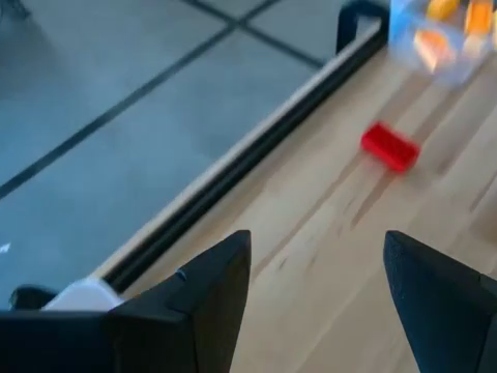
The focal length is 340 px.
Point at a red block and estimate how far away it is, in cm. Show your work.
Location: (389, 146)
Endpoints: (366, 132), (415, 163)
Span in the image = sqrt((415 - 366)^2 + (163 - 132)^2) = 58 px
Physical span ≈ 6.7 cm
Depth = focal length * physical span / span in the image = 340 * 6.7 / 58 = 39.3 cm
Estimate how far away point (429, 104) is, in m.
0.440
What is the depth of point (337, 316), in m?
0.312
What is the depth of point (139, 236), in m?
0.362
